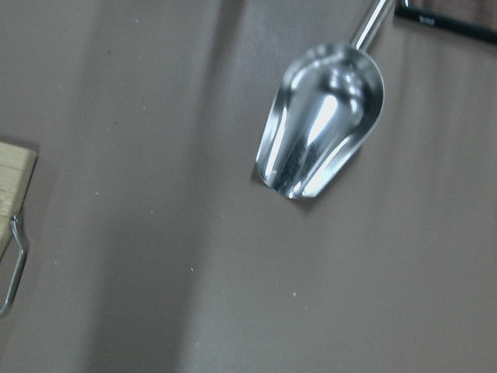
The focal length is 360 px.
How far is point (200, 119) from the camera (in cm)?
36.6
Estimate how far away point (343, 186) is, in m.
0.37
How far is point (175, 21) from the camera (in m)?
0.37
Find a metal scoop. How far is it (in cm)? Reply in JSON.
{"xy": [328, 100], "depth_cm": 34.6}
